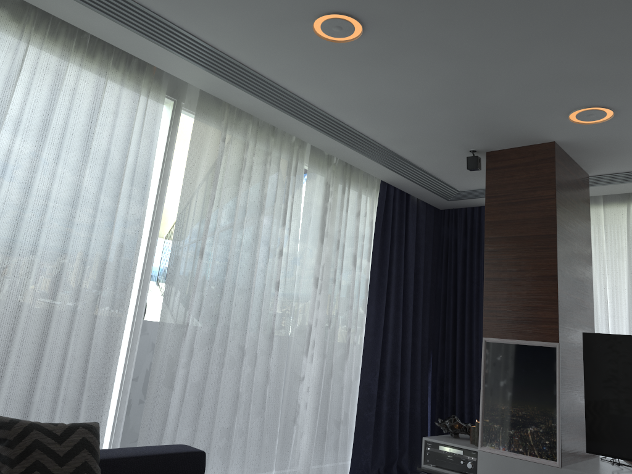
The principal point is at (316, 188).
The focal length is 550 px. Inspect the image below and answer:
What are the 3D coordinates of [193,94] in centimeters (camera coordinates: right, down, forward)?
(-85, -66, 379)

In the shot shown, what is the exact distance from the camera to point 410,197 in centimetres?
539

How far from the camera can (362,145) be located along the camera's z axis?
4.19m

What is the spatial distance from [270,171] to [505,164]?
5.65 feet

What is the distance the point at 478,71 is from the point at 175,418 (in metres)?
2.63

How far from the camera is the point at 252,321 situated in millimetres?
3764

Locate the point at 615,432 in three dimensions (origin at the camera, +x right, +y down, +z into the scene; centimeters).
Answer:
(175, 143, 319)

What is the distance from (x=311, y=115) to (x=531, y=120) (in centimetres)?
143

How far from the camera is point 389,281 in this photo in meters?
5.00

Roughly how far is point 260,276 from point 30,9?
2.15m

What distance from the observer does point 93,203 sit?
302 centimetres

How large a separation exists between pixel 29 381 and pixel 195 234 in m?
1.20

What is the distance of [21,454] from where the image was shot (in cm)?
195

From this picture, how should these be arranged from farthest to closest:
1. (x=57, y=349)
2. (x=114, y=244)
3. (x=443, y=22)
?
(x=114, y=244)
(x=57, y=349)
(x=443, y=22)

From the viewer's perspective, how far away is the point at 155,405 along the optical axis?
314 cm

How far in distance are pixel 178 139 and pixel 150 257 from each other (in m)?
0.84

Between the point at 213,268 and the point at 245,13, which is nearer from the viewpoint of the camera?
the point at 245,13

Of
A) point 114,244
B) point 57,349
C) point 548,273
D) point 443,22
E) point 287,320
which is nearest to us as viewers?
point 443,22

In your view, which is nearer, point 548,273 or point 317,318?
point 548,273

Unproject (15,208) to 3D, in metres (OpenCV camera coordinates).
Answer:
(-1.49, 0.10, 2.70)

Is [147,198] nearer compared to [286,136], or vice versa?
[147,198]

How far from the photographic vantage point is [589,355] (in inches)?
134

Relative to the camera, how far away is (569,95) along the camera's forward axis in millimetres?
3113
